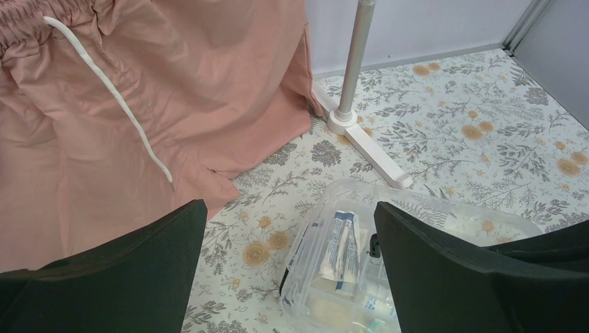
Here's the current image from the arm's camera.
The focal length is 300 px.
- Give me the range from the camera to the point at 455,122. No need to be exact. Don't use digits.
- twenty-five inches
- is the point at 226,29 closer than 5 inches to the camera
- no
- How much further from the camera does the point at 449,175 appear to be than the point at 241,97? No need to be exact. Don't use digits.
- five inches
